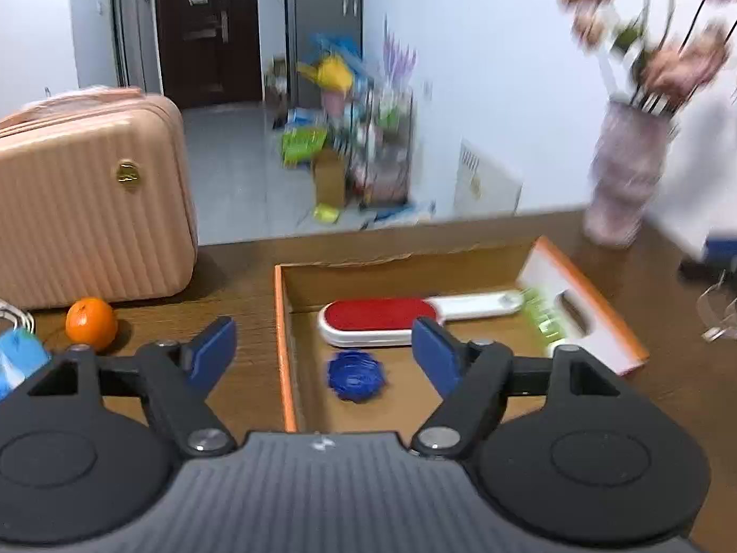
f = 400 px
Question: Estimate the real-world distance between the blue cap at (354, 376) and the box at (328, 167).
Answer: 73.5 in

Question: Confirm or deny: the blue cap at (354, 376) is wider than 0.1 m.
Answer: No

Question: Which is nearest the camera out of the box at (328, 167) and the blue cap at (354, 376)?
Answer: The blue cap

